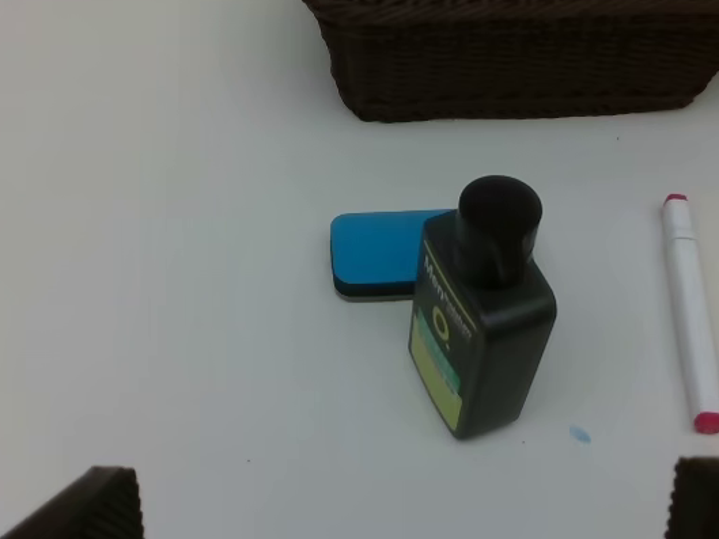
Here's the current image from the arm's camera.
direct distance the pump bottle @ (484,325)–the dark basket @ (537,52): 222 millimetres.
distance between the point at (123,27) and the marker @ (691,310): 407 millimetres.
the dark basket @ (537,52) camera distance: 478 millimetres.
